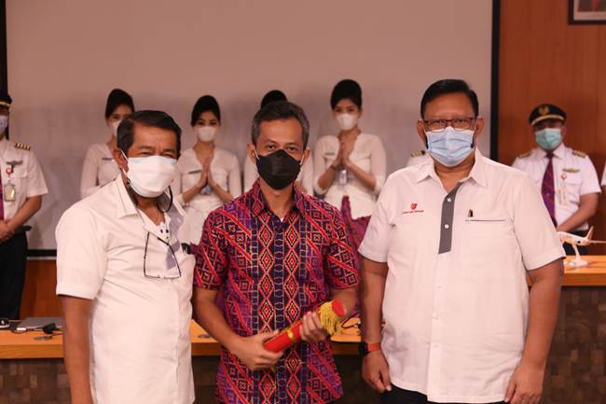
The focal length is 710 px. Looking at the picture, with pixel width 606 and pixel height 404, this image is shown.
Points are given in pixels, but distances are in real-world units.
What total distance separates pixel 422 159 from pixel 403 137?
360mm

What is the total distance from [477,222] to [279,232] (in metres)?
0.54

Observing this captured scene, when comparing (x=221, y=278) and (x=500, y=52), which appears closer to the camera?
(x=221, y=278)

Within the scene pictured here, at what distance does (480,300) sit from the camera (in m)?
1.88

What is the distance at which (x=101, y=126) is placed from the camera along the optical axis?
5.29 metres

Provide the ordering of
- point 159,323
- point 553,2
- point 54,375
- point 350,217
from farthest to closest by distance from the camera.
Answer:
point 553,2 > point 350,217 > point 54,375 > point 159,323

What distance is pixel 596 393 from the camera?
2805mm

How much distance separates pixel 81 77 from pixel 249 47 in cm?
126

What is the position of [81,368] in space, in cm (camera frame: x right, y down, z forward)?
(-52, 39, 167)

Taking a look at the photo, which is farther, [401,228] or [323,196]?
[323,196]

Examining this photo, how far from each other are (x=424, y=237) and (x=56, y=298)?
4123mm

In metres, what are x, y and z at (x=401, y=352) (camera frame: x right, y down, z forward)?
(0.27, 0.41, 1.95)

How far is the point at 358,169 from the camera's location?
454 centimetres

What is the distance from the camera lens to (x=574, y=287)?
9.66 feet

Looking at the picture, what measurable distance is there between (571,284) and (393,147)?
254 centimetres

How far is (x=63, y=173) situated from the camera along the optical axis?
5.31 meters

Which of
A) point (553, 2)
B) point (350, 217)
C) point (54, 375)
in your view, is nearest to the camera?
point (54, 375)

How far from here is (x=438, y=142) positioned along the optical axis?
194 cm

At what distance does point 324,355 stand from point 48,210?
396cm

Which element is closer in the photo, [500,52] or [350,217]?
[350,217]

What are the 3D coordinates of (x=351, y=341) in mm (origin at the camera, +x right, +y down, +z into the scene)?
(163, 461, 2355)

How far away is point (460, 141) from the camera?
1924mm

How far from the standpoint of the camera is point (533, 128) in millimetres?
5027
